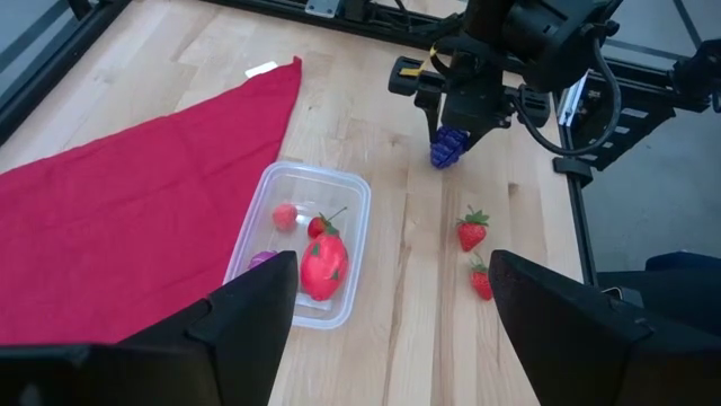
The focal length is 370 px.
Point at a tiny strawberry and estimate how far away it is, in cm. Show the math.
Location: (479, 275)
Endpoints: (475, 261), (484, 299)
Span in the image = √((484 − 475)² + (299 − 261)²) = 39 px
Actual span ≈ 4.5 cm
Depth = focal length × actual span ÷ span in the image = 370 × 4.5 ÷ 39 = 42.7 cm
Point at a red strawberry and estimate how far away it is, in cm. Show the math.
Location: (471, 226)
Endpoints: (461, 244), (482, 213)
Span in the image = √((482 − 461)² + (244 − 213)²) = 37 px
Actual span ≈ 4.6 cm
Depth = focal length × actual span ÷ span in the image = 370 × 4.6 ÷ 37 = 46.0 cm
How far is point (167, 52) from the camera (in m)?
0.544
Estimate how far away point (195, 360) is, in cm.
5.5
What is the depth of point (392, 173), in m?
0.491
